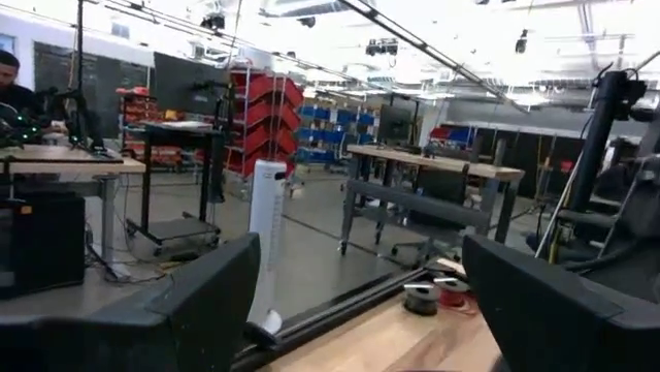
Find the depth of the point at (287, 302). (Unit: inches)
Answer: 86.4 in
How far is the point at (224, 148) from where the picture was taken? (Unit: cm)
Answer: 298.4 cm
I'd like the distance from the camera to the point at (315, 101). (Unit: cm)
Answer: 506.6 cm
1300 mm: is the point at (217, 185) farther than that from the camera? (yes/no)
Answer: yes
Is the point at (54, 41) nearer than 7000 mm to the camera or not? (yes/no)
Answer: yes
